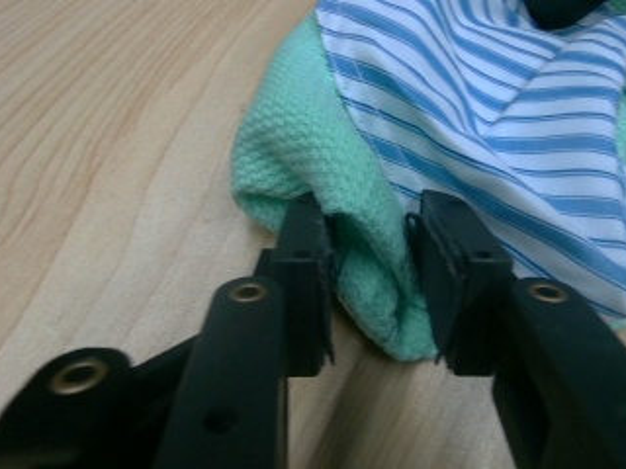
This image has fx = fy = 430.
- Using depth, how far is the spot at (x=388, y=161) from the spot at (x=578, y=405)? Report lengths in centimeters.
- 6.4 centimeters
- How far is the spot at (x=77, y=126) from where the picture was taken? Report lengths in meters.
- 0.133 meters
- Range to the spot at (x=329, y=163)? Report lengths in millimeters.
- 90 millimeters
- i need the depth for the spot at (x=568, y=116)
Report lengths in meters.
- 0.101 meters
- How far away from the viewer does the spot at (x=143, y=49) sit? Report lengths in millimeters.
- 149 millimeters
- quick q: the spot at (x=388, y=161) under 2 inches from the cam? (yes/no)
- no
